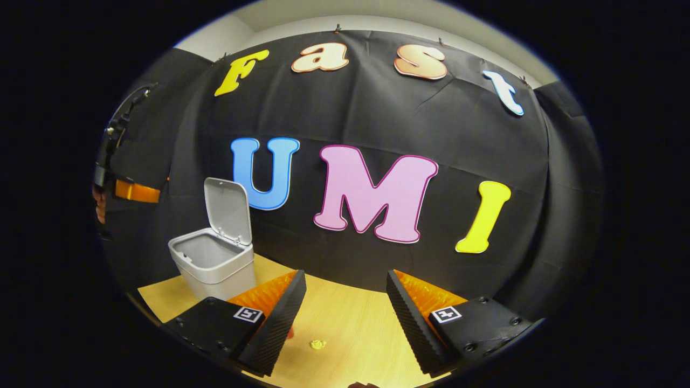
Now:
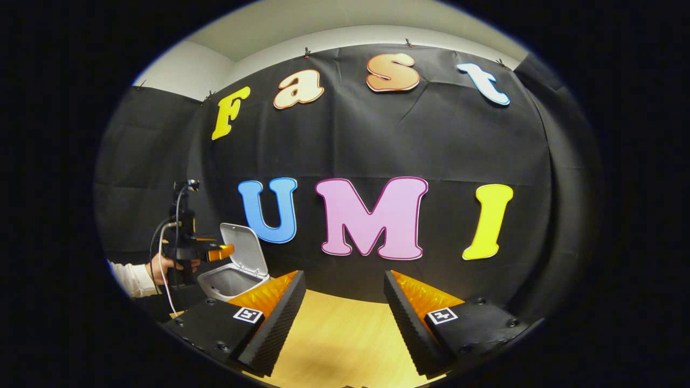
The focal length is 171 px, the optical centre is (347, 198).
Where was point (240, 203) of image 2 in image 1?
[230, 161]
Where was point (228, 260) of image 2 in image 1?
[206, 223]
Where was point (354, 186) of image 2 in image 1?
[363, 156]
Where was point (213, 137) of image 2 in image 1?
[217, 93]
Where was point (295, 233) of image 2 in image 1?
[286, 200]
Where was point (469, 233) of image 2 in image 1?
[465, 225]
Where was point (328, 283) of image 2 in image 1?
[311, 261]
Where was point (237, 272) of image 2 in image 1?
[214, 239]
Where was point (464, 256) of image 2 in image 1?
[457, 248]
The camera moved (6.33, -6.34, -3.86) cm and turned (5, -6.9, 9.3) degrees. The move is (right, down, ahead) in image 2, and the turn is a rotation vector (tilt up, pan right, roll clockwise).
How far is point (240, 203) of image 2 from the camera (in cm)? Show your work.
In image 1: (230, 161)
Lens distortion: too large to triangulate
Depth ≈ 70.8 cm
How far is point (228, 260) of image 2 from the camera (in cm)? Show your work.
In image 1: (206, 223)
Lens distortion: too large to triangulate
Depth ≈ 62.5 cm
